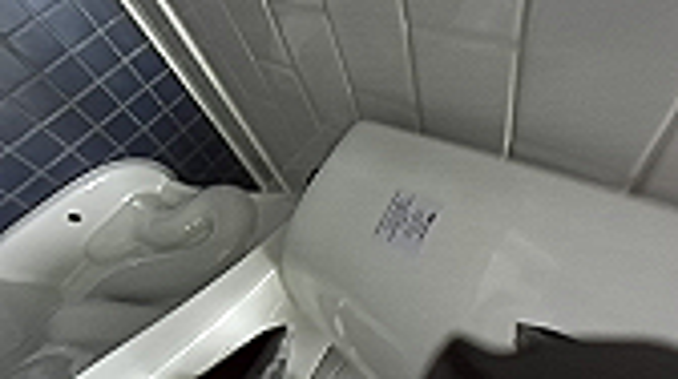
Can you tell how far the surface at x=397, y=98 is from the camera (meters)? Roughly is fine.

0.34 m

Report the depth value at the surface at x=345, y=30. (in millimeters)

324 mm

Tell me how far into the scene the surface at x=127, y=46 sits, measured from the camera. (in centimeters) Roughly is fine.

58 cm

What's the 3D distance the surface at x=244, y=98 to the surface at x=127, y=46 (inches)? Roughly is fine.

9 in

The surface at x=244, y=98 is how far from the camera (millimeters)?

563 mm

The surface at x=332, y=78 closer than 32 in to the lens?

Yes

